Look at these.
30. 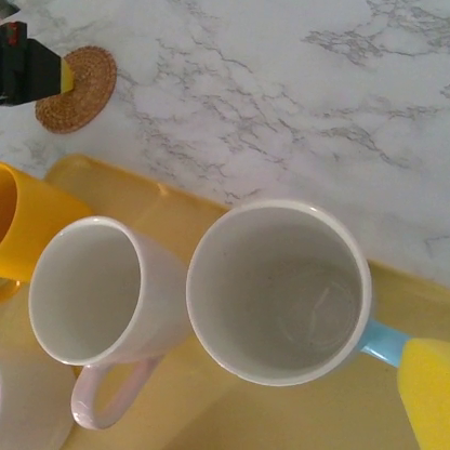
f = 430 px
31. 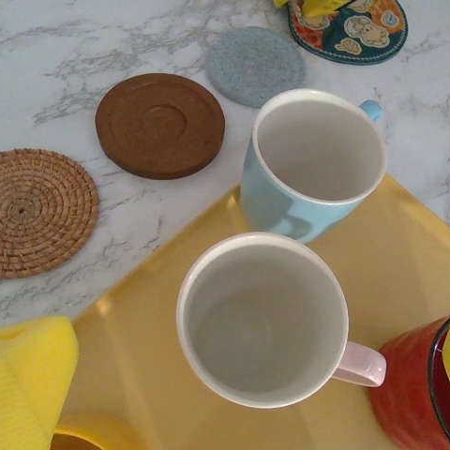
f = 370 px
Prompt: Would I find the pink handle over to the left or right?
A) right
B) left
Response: A

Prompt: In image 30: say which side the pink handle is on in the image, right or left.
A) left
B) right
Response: A

